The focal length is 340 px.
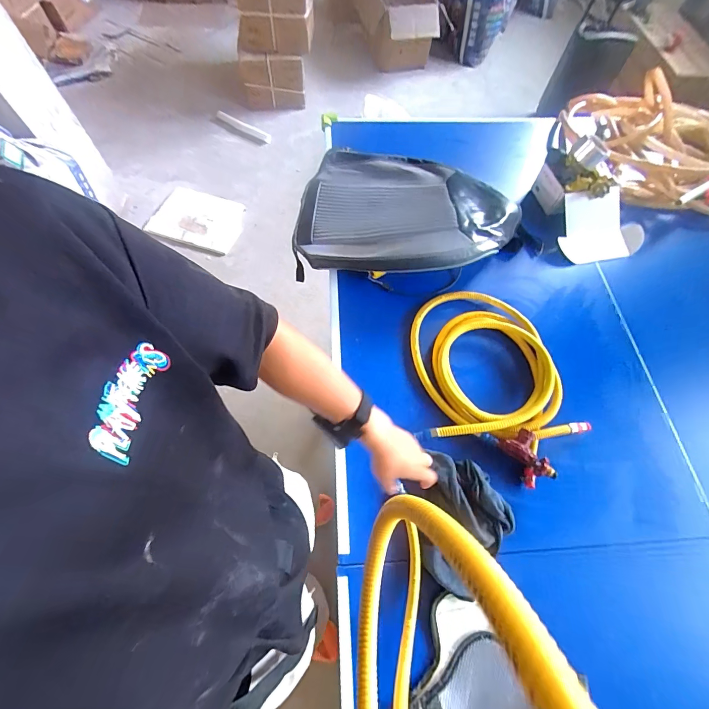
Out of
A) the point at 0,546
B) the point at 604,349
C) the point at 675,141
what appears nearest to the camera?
the point at 0,546

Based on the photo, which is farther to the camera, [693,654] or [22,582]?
[693,654]

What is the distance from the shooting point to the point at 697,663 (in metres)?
0.614

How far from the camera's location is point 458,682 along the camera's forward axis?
1.838ft

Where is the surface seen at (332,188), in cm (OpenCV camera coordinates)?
(-7.1, -52.6, 108.4)

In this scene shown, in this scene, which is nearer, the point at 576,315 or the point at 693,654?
the point at 693,654

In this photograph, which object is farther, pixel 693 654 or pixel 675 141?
pixel 675 141

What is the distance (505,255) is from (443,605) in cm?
88.1

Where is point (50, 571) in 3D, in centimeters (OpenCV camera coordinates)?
(-14.0, 10.0, 15.7)

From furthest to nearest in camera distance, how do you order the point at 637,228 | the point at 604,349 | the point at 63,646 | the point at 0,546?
the point at 637,228
the point at 604,349
the point at 63,646
the point at 0,546

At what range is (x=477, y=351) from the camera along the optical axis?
0.829 m

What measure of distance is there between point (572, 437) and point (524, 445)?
0.182 metres

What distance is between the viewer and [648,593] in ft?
2.170

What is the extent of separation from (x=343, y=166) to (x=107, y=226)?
1012 millimetres

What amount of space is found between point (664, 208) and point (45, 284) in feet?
5.189

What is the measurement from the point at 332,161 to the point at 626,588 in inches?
51.07

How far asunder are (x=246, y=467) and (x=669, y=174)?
5.208 ft

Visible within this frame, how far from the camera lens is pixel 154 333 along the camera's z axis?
9.27 inches

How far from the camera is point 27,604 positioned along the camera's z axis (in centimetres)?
14.7

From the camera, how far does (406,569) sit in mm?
614

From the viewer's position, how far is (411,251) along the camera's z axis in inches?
34.29

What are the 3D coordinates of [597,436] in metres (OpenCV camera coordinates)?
(0.569, 0.192, 0.800)

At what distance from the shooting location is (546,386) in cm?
77.2
